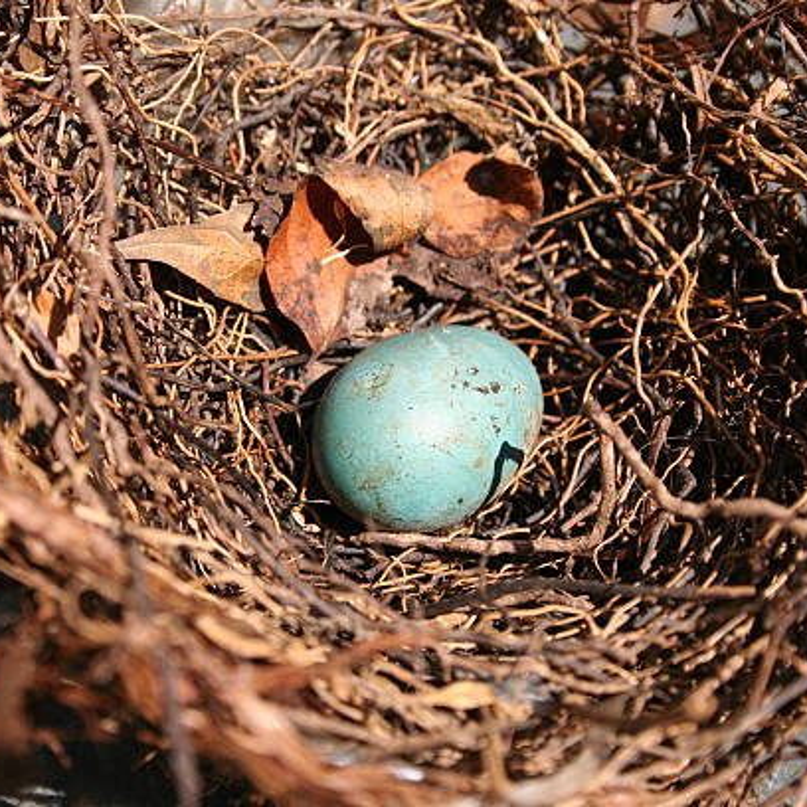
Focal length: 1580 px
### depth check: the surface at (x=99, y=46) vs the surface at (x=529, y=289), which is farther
The surface at (x=529, y=289)

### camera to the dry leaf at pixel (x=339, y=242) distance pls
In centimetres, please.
Roughly 21.0 centimetres

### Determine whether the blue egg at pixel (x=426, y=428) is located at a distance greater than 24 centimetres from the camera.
No

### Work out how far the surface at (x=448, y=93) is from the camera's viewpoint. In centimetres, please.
Roughly 22.1 centimetres

